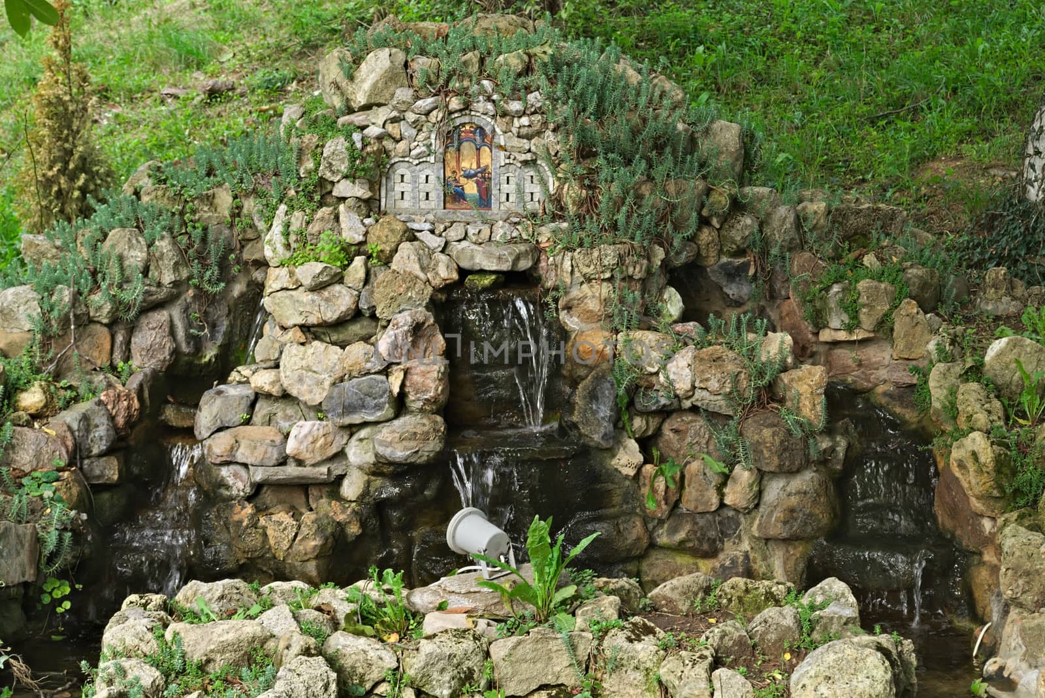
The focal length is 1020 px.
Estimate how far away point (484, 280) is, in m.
8.695
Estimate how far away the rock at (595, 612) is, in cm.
580.1
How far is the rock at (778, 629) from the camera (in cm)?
561.3
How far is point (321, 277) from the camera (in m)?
8.320
